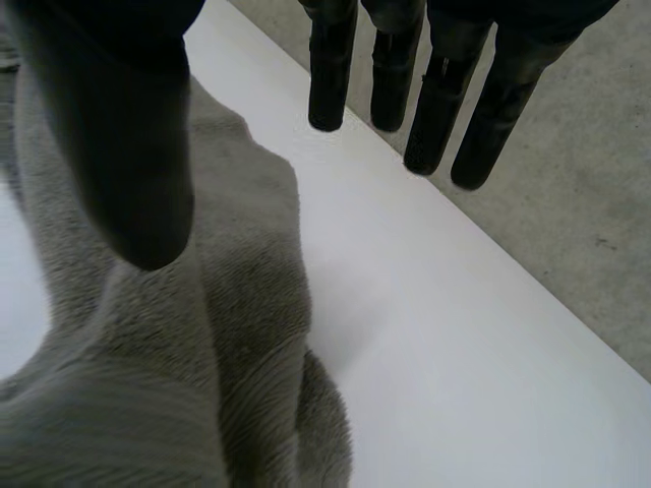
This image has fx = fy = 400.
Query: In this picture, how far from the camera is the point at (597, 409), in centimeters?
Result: 43.4 cm.
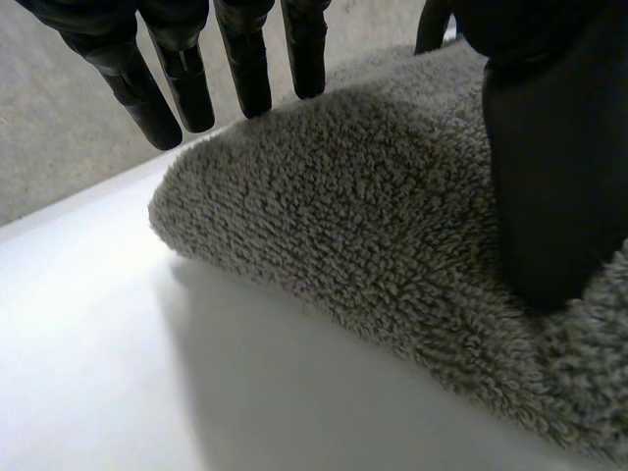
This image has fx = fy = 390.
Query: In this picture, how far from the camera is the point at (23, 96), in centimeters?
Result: 51.3 cm.
